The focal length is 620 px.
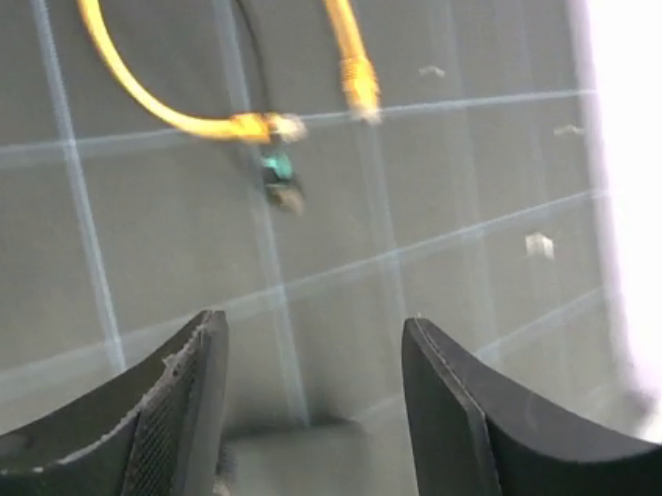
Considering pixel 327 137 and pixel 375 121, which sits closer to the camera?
pixel 327 137

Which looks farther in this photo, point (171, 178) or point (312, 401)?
point (312, 401)

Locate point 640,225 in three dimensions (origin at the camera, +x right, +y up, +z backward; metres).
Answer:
(0.356, 0.026, -0.707)

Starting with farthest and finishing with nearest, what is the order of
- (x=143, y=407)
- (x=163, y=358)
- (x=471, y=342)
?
(x=471, y=342), (x=163, y=358), (x=143, y=407)

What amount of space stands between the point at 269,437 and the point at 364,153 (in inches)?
8.20

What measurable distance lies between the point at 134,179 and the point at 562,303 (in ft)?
1.488

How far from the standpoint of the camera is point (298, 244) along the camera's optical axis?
1.341ft

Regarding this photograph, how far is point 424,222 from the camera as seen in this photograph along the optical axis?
1.599ft

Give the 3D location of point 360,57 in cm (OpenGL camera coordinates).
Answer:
(2.1, 13.6, -44.0)

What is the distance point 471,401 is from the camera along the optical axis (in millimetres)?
90

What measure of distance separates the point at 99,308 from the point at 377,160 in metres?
0.226

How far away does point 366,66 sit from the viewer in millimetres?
443

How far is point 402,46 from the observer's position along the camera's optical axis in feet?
1.558

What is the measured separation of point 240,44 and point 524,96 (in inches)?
12.26

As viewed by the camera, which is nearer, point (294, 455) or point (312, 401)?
point (294, 455)

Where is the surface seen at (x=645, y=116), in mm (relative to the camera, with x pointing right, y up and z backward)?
(344, 144, -673)

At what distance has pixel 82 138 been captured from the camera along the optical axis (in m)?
0.319

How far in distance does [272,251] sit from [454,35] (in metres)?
0.258

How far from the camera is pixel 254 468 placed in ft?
1.164

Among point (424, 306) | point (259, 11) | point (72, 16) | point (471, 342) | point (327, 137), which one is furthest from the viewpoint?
point (471, 342)

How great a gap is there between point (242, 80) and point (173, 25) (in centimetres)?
5.2

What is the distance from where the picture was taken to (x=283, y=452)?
0.368 meters

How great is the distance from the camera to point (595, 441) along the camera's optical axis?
0.069 metres
